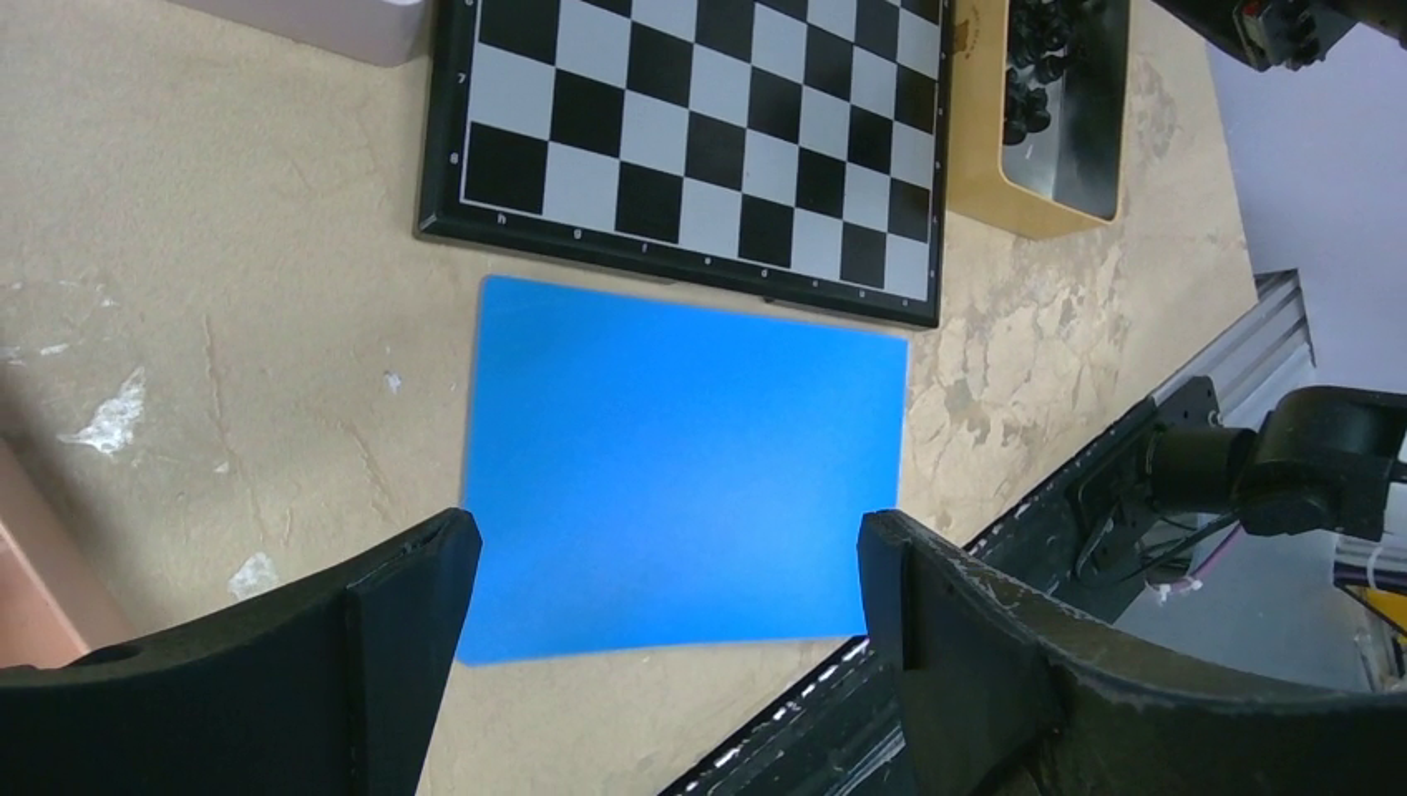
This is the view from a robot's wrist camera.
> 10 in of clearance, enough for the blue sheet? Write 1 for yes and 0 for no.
1
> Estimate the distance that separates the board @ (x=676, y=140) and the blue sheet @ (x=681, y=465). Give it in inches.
5.8
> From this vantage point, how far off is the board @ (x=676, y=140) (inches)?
12.7
